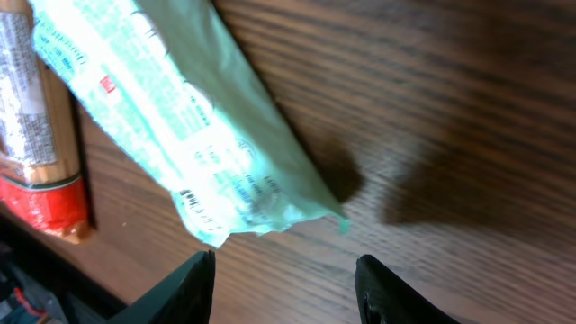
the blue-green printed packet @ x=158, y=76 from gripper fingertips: 7 centimetres
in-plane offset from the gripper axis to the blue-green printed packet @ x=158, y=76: 4 centimetres left, 6 centimetres up
